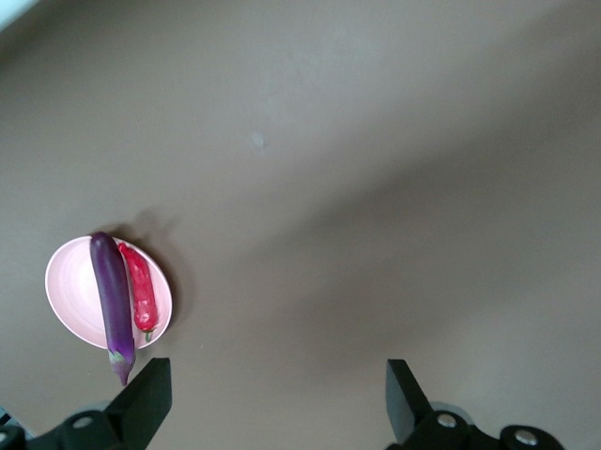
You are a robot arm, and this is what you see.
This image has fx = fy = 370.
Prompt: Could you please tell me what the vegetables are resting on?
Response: The eggplant and the red chili pepper are resting on a pink plate.

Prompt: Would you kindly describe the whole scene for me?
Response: A pink plate holding a long purple eggplant and a red chili pepper sits on a plain grayish surface. Two dark gripper fingers reach in from the bottom edge, and soft shadows fall across the otherwise empty surface.

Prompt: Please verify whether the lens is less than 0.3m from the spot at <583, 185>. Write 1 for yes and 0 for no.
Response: 0

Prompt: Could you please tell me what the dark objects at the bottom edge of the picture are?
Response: The robot gripper's fingers

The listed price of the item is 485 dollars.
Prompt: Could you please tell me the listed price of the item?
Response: 485 dollars

